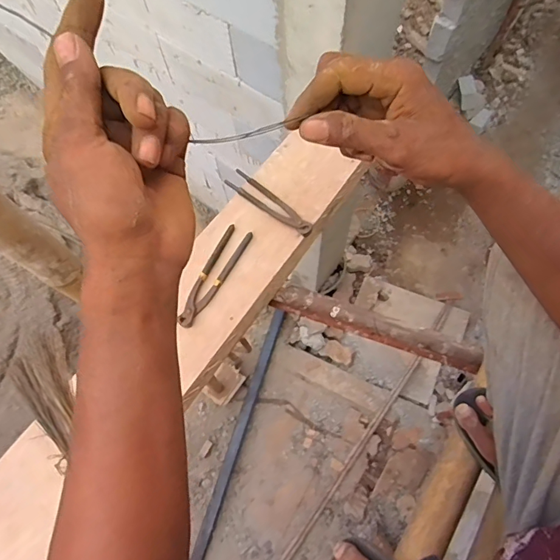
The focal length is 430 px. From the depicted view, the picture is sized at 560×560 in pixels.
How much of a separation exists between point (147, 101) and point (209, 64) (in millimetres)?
1468

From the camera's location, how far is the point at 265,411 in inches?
104.89

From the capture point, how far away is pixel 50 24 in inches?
85.46

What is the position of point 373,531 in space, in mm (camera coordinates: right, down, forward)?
(517, 1369, 2328)

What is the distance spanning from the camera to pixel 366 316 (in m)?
0.890

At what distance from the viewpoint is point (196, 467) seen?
8.001 feet

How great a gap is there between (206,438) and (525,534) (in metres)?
2.332

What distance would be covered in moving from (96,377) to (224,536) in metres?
2.565

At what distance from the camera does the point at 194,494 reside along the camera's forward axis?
245.3 cm

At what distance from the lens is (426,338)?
0.866m

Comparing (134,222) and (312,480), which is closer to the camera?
(134,222)

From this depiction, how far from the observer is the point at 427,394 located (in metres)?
2.656

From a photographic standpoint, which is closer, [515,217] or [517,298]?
[515,217]

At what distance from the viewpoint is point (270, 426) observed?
8.643ft

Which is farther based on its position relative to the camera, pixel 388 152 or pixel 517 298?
pixel 517 298

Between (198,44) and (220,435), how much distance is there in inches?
79.53

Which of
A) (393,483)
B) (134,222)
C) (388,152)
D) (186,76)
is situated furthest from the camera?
(393,483)

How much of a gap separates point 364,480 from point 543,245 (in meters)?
2.484

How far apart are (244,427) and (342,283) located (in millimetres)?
1118

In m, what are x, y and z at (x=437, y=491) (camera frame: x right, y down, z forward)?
(0.263, 0.351, 0.700)

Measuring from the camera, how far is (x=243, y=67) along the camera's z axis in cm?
145.3

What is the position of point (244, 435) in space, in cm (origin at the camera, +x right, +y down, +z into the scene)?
(-20.5, 93.3, 261.9)

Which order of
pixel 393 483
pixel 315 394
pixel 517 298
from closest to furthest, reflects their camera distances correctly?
pixel 517 298
pixel 393 483
pixel 315 394
